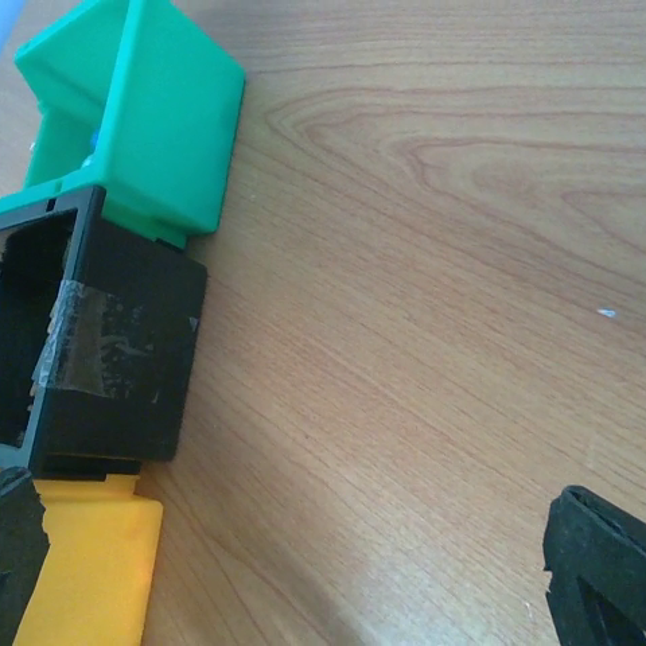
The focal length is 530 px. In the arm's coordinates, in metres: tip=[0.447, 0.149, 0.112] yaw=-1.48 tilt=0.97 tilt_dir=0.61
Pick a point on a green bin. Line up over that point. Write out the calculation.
Green bin: pixel (137, 93)
Going straight down, the gripper lands at: (480, 512)
Gap right in the image ≈ -0.111 m
Gap up in the image ≈ 0.179 m
Image right, in the arm's axes = (cos(yaw), sin(yaw)) = (cos(-1.48), sin(-1.48)) = (0.091, -0.996)
Image up, in the arm's axes = (-sin(yaw), cos(yaw)) = (0.996, 0.091)
Move = gap right · image right + gap up · image up = -0.111 · (0.091, -0.996) + 0.179 · (0.996, 0.091) = (0.168, 0.127) m
New position = tip + move = (0.447, 0.149) + (0.168, 0.127) = (0.615, 0.276) m
Length of the move = √(0.168² + 0.127²) = 0.211 m
Lined up already (within 0.02 m)? 0.211 ≥ 0.02, so no
